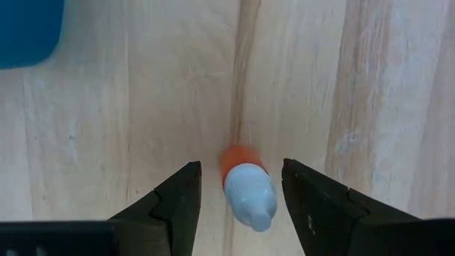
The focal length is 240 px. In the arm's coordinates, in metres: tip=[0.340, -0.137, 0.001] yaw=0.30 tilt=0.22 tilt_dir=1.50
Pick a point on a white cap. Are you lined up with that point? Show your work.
White cap: pixel (249, 191)
Going straight down, the gripper lands at: (240, 165)
Offset right in the picture ~ 0.000 m
Offset up in the picture ~ -0.002 m
Picture right, in the arm's axes = (cos(yaw), sin(yaw)) = (cos(0.30), sin(0.30)) = (0.955, 0.296)
Picture up, in the arm's axes = (-sin(yaw), cos(yaw)) = (-0.296, 0.955)
Move = offset right * picture right + offset up * picture up = 0.000 * (0.955, 0.296) + (-0.002) * (-0.296, 0.955) = (0.001, -0.002) m
New position = tip + move = (0.340, -0.137) + (0.001, -0.002) = (0.341, -0.139) m
Length of the move = sqrt(0.001**2 + (-0.002)**2) = 0.002 m
Lined up (within 0.02 m)? 0.002 < 0.02, so yes
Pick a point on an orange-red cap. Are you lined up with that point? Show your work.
Orange-red cap: pixel (238, 155)
Going straight down, the gripper lands at: (240, 165)
Offset right in the picture ~ 0.000 m
Offset up in the picture ~ 0.005 m
Picture right, in the arm's axes = (cos(yaw), sin(yaw)) = (cos(0.30), sin(0.30)) = (0.955, 0.296)
Picture up, in the arm's axes = (-sin(yaw), cos(yaw)) = (-0.296, 0.955)
Move = offset right * picture right + offset up * picture up = 0.000 * (0.955, 0.296) + 0.005 * (-0.296, 0.955) = (-0.001, 0.005) m
New position = tip + move = (0.340, -0.137) + (-0.001, 0.005) = (0.339, -0.132) m
Length of the move = sqrt((-0.001)**2 + 0.005**2) = 0.005 m
Lined up (within 0.02 m)? 0.005 < 0.02, so yes
